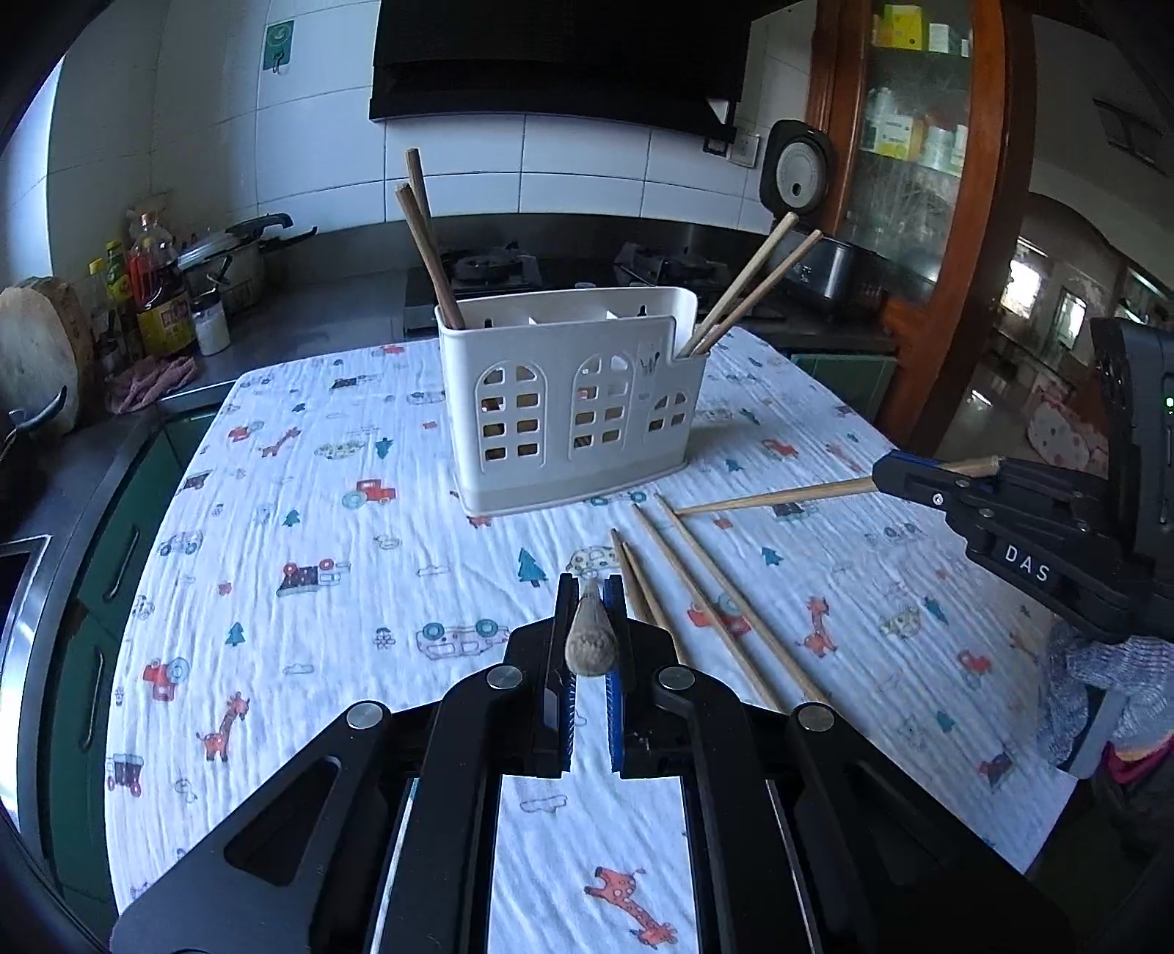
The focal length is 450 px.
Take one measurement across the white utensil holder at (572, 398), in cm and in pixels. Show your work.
Physical size ≈ 15.6 cm
Edges: (564, 290), (590, 496)
Apparent size = sqrt((590 - 564)^2 + (496 - 290)^2) = 208 px
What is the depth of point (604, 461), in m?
0.339
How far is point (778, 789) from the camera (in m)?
0.054
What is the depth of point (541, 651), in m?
0.087
